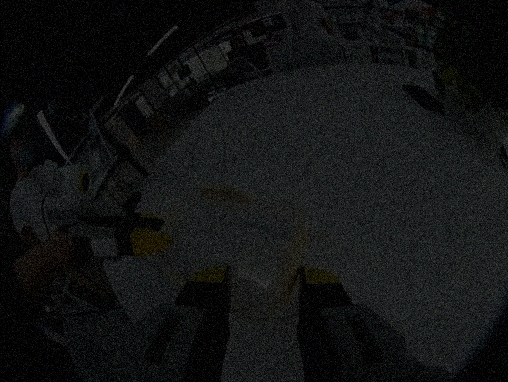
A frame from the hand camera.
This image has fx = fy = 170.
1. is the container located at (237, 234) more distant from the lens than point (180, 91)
No.
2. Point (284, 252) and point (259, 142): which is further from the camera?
Point (259, 142).
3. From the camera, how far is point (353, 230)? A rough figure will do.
7 inches.
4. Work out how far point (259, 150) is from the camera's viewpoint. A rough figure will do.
14 inches.
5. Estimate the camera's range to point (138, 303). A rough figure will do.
9 inches.
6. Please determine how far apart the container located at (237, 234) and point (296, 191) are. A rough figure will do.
4 inches.
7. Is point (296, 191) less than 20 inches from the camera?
Yes.
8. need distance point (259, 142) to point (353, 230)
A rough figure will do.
11 inches.
